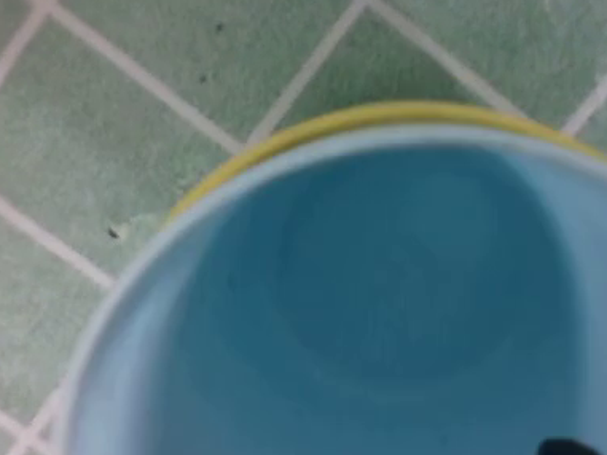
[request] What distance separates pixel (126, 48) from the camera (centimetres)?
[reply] 19.2 cm
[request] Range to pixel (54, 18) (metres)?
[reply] 0.192 m
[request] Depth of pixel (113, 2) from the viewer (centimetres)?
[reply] 19.0 cm
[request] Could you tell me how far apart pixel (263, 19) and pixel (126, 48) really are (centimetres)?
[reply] 2.8 cm
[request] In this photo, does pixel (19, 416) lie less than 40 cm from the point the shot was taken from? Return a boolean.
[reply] True
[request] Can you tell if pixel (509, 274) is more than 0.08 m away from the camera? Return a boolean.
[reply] True
